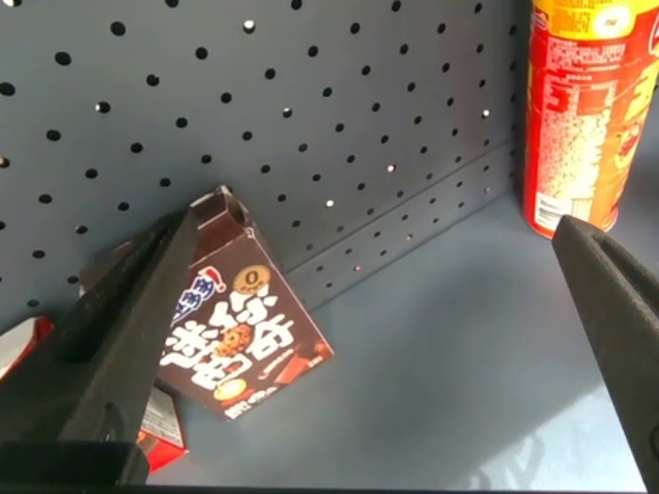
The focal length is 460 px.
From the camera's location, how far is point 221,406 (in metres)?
0.33

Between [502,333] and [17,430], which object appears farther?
[502,333]

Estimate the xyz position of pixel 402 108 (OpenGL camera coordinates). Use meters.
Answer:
(0.046, 0.087, -0.292)

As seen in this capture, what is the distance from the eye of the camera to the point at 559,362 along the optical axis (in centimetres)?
29.8

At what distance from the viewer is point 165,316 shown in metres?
0.10

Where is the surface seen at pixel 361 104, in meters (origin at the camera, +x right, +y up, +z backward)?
(0.020, 0.086, -0.278)

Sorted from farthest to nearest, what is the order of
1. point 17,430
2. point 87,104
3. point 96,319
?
point 87,104
point 96,319
point 17,430

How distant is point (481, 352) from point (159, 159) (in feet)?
0.79

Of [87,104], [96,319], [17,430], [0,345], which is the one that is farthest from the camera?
[0,345]

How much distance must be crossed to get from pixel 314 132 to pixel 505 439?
220 millimetres

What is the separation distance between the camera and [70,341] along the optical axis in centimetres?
8.2

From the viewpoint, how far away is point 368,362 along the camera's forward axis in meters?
0.34

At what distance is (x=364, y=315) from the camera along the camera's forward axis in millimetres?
367

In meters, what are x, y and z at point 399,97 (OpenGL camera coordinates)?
(0.044, 0.093, -0.287)

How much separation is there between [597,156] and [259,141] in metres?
0.21

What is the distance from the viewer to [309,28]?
23.5 cm

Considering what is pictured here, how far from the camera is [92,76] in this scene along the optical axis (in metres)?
0.20

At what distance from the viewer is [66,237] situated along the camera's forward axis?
0.826ft

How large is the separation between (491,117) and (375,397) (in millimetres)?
215

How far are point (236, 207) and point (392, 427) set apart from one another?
17.7cm

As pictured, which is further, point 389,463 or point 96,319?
point 389,463

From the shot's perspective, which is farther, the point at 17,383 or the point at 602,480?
the point at 602,480

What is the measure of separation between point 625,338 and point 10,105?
0.23m
